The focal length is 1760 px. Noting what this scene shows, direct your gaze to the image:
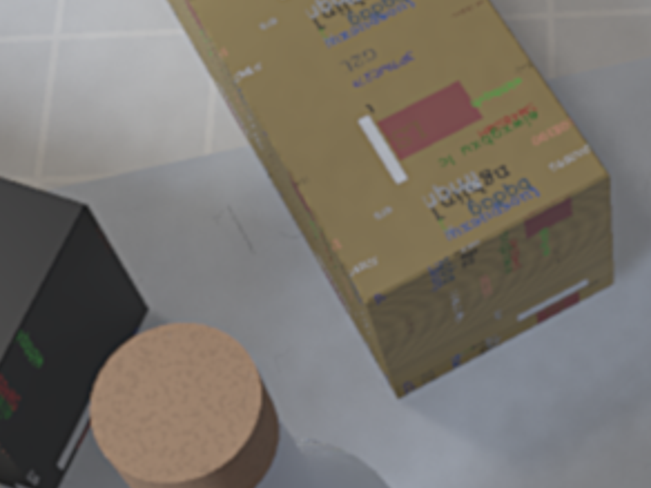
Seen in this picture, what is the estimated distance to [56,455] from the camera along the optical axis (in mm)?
547

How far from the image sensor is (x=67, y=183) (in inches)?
23.99

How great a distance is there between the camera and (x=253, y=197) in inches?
23.40

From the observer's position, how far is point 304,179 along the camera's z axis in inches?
20.13

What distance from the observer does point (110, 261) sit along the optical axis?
1.782ft

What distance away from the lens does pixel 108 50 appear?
0.63 meters

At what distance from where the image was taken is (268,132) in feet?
1.71
